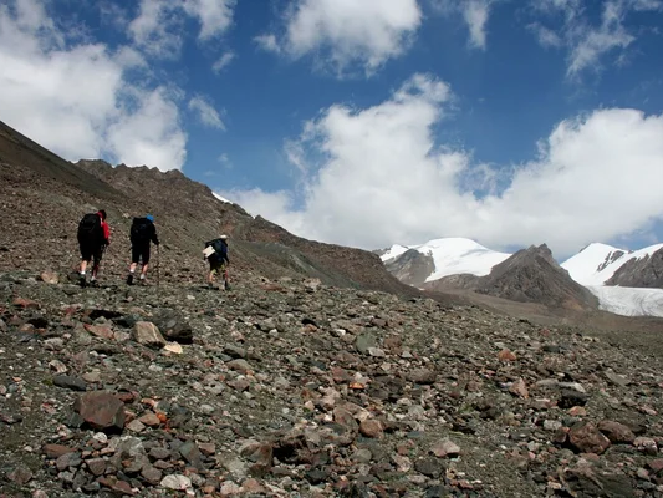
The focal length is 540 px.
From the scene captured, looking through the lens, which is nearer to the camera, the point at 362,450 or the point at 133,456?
the point at 133,456

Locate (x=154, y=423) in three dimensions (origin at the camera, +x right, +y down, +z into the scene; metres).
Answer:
(-1.99, 1.97, 6.11)

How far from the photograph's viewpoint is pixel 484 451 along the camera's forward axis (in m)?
7.61

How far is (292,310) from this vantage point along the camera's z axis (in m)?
12.5

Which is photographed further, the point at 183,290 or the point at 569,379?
the point at 183,290

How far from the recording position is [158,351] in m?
8.25

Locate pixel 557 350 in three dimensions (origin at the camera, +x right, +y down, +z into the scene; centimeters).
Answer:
(553, 248, 1338)

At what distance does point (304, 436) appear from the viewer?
657cm

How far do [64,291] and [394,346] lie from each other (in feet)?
21.8

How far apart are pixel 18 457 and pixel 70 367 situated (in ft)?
6.42

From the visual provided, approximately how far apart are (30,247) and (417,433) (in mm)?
15456

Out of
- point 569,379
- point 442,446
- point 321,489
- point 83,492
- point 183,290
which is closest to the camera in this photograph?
point 83,492

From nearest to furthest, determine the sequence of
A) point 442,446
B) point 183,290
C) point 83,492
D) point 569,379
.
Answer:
point 83,492, point 442,446, point 569,379, point 183,290

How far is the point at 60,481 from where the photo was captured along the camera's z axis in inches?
192

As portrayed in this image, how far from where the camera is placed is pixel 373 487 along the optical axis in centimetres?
612

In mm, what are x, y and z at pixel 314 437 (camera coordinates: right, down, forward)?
(-216, 2330, 6728)

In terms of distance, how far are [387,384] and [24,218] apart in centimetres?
1885

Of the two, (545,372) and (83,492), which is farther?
(545,372)

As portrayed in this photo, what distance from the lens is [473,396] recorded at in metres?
9.63

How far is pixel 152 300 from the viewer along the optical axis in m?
11.3

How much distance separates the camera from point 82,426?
5670mm

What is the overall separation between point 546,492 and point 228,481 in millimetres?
3919

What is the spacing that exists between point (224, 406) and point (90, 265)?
37.6 feet
